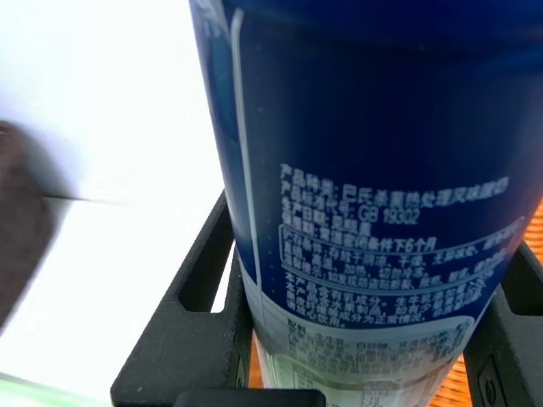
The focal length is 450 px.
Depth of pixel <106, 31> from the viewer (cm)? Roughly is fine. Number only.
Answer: 27
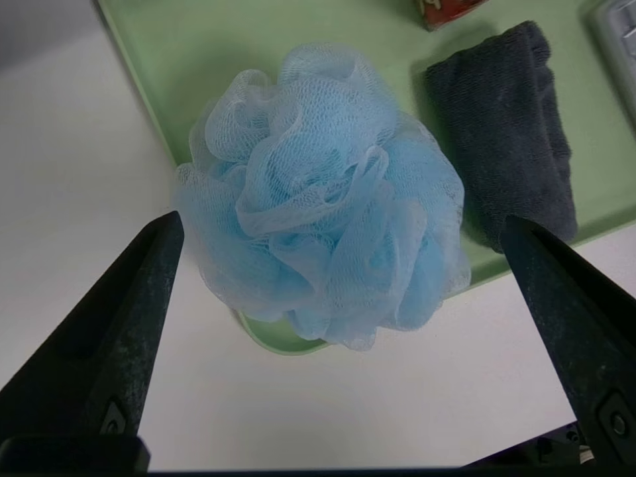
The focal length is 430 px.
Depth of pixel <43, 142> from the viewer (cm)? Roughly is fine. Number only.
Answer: 25
